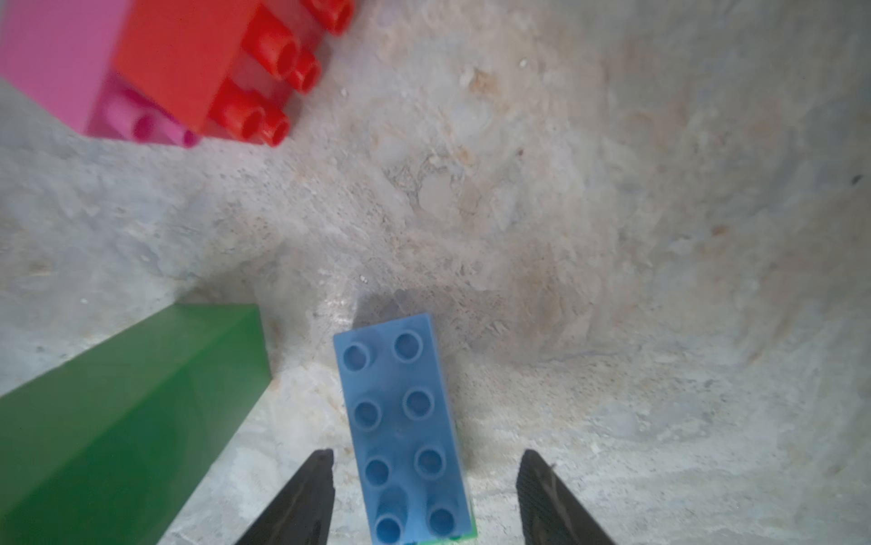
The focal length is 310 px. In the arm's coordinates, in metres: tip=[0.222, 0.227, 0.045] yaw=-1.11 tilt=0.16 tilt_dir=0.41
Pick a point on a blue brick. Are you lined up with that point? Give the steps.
Blue brick: pixel (401, 414)
Going straight down, the gripper lands at: (425, 461)
Gap right in the image: about -0.008 m
Gap up in the image: about 0.014 m
Image right, in the arm's axes = (cos(yaw), sin(yaw)) = (cos(-1.11), sin(-1.11)) = (0.445, -0.896)
Image up, in the arm's axes = (-sin(yaw), cos(yaw)) = (0.896, 0.445)
Move = gap right * image right + gap up * image up = -0.008 * (0.445, -0.896) + 0.014 * (0.896, 0.445) = (0.009, 0.013) m
New position = tip + move = (0.222, 0.227) + (0.009, 0.013) = (0.231, 0.240) m
Distance to move = sqrt(0.009^2 + 0.013^2) = 0.016 m
Lined up (within 0.02 m)? 0.016 < 0.02, so yes
